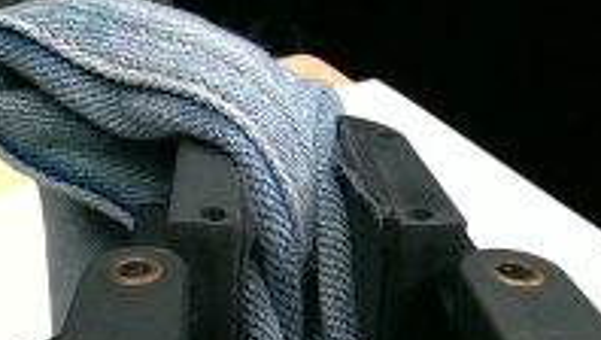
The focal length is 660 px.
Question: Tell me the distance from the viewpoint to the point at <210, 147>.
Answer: 9.6 cm

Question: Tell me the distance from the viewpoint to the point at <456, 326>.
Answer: 8.0 cm

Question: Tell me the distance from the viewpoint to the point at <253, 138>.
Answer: 9.3 cm

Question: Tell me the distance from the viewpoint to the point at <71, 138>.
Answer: 10.2 cm

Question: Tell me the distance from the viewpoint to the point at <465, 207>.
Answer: 62.5 cm

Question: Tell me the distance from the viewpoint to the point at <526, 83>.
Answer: 119.5 cm

